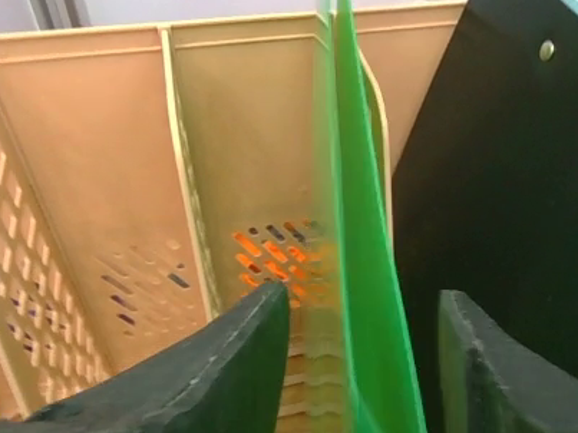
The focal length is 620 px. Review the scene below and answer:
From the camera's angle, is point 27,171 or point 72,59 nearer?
point 72,59

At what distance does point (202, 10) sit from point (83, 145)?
0.760 feet

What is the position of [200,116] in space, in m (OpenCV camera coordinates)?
(-0.042, -0.048, 0.309)

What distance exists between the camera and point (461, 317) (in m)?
0.112

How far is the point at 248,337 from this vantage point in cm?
10.7

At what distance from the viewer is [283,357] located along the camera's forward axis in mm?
131

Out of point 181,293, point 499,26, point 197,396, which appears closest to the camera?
point 197,396

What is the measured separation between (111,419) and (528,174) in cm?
21.3

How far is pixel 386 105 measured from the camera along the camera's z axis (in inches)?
13.29

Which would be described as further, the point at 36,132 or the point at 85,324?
the point at 85,324

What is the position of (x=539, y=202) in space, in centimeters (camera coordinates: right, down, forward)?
(10.1, -0.6, 23.6)

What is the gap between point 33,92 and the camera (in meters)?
0.295

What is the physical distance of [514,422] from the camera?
63 millimetres

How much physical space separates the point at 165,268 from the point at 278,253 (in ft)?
0.221

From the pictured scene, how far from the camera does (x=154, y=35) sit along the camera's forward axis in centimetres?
28.6

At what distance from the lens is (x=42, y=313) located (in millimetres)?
297

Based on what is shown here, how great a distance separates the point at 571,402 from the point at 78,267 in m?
0.331
